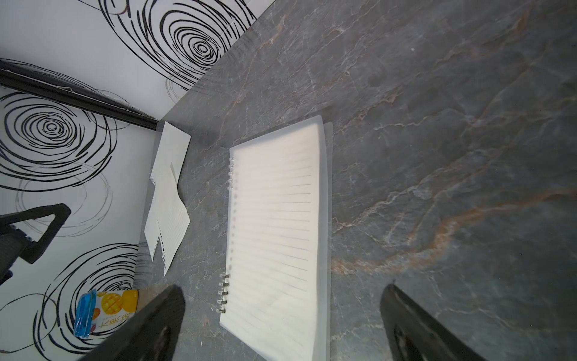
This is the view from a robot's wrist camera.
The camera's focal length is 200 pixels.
Which direction along the image's vertical axis must the gripper shift to point at the lined page at x=269, y=316? Reply in plain English.
In the picture, down.
Along the tool's pointing axis, how far past the tip is the lined page at x=269, y=316 (mm)? Reply in plain English.
Roughly 65 mm ahead of the tips.
sideways move needed to align with the lined page at x=269, y=316 (mm)? Reply in plain English.
Around 15 mm left.
